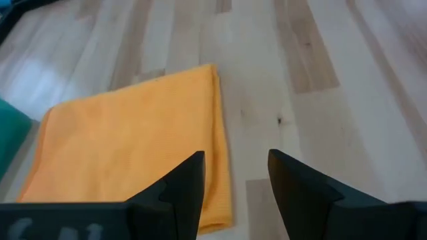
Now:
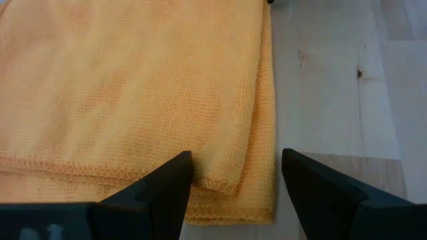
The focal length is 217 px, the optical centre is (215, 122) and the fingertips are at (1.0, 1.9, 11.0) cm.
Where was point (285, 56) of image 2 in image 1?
[231, 116]
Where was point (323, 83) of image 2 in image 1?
[257, 131]
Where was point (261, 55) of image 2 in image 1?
[214, 113]
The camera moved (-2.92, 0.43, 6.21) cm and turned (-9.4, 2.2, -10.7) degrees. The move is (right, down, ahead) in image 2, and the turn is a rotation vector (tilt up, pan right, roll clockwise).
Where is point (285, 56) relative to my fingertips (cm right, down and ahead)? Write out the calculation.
In image 1: (231, 116)
Lens distortion: small
Without the rotation = (231, 116) rotated by (9.4, -2.2, 10.7) degrees = (227, 83)
Shift in x = 227 - 285 = -58 px
Pixels from centre = 227 - 215 = 12 px
Depth = (focal length * move right - pixels from centre * move ahead) / shift = (217 * (-2.92) - 12 * 6.21) / (-58) = (-633.64 - 74.52) / (-58) = -708.16 / (-58) = 12.2 cm
Right of the camera = (x - centre x) * depth / focal length = (285 - 215) * 12.2 / 217 = 3.9 cm
Down from the camera = (y - centre y) * depth / focal length = (56 - 122) * 12.2 / 217 = -3.7 cm
From the fingertips = (right, down, depth) - fingertips = (3.9, -3.7, 12.2) - (1.0, 1.9, 11.0) = (2.9, -5.6, 1.2) cm
Between the fingers? no
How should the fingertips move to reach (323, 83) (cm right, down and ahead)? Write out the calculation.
In image 1: (257, 131)
Lens distortion: small
Without the rotation = (257, 131) rotated by (9.4, -2.2, 10.7) degrees = (250, 102)
Shift in x = 250 - 323 = -73 px
Pixels from centre = 250 - 215 = 35 px
Depth = (focal length * move right - pixels from centre * move ahead) / shift = (217 * (-2.92) - 35 * 6.21) / (-73) = (-633.64 - 217.35) / (-73) = -850.99 / (-73) = 11.7 cm
Right of the camera = (x - centre x) * depth / focal length = (323 - 215) * 11.7 / 217 = 5.8 cm
Down from the camera = (y - centre y) * depth / focal length = (83 - 122) * 11.7 / 217 = -2.1 cm
From the fingertips = (right, down, depth) - fingertips = (5.8, -2.1, 11.7) - (1.0, 1.9, 11.0) = (4.8, -4.0, 0.7) cm
Between the fingers? no
